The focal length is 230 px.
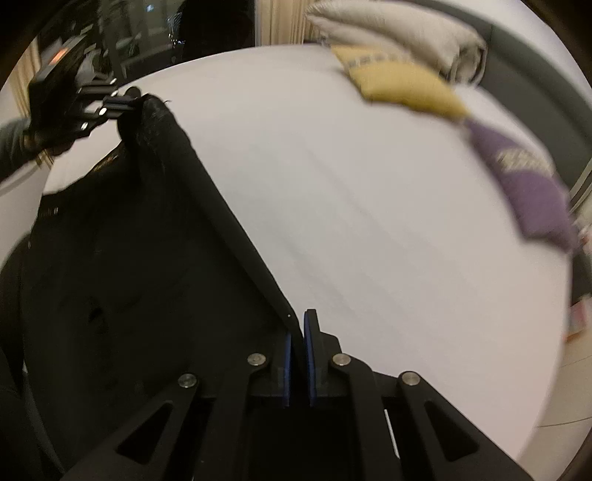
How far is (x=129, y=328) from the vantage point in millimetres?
185

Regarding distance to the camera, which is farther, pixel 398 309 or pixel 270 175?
pixel 270 175

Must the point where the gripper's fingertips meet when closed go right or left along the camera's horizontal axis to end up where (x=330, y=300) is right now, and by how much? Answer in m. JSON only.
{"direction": "right", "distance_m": 0.033}

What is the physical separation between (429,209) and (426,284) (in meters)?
0.131

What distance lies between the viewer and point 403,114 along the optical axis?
0.476 meters

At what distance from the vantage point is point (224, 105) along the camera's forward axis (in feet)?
1.336

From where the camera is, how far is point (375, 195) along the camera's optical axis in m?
0.301

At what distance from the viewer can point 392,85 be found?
0.436 meters

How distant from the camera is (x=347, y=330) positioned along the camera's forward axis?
0.687 ft

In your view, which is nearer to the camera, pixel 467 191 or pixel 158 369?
pixel 158 369

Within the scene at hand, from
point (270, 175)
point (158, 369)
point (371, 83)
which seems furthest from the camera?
point (371, 83)

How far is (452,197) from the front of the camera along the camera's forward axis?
328 mm

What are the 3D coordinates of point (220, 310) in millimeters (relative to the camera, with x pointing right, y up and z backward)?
(-73, -53, -205)

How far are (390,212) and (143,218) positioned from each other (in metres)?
0.327

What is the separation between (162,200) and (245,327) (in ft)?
0.633

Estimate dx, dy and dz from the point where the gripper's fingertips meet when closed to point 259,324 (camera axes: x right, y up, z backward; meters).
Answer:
(-0.035, -0.027, -0.072)

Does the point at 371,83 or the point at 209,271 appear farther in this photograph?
the point at 371,83

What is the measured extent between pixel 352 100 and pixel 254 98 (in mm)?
244

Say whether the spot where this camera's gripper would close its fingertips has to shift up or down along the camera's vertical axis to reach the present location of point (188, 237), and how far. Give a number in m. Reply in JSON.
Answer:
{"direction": "up", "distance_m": 0.056}

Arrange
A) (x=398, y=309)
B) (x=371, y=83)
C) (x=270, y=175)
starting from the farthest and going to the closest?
(x=371, y=83) → (x=270, y=175) → (x=398, y=309)

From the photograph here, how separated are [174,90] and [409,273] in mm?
745

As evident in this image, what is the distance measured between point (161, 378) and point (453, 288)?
349 mm

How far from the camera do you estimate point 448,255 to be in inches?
10.44

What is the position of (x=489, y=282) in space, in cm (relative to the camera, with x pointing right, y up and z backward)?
(29.2, -4.2, -25.1)

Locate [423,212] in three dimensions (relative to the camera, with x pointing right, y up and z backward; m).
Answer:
(0.188, 0.063, -0.297)

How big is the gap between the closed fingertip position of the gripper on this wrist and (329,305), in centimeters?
9.8

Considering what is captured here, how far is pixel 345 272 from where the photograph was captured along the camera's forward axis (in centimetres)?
24.0
